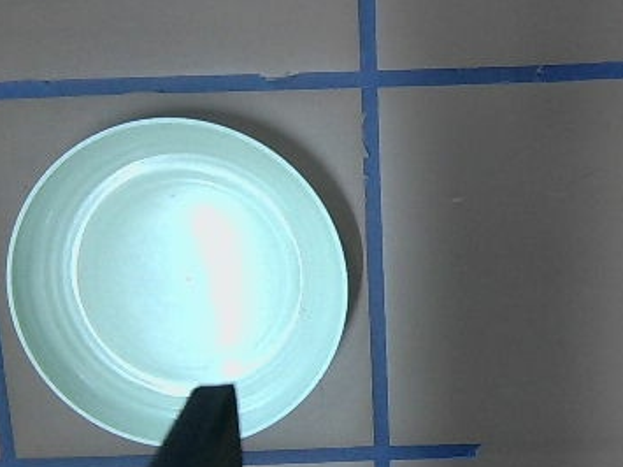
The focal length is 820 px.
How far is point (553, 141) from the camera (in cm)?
48.9
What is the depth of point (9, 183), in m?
0.490
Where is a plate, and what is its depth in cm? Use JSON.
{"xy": [178, 257], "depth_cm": 49.6}
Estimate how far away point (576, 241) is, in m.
0.501
